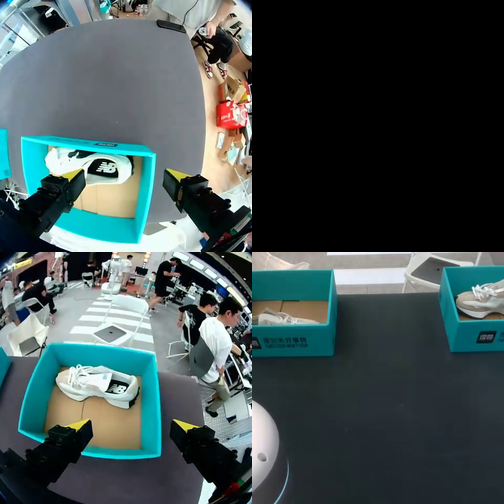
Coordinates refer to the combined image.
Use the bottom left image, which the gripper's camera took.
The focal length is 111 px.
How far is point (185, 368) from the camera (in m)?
1.676
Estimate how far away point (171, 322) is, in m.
2.445
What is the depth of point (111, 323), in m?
1.200
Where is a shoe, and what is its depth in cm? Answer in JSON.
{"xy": [97, 385], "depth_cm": 29.3}
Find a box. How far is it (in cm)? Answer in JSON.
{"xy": [151, 409], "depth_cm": 29.8}
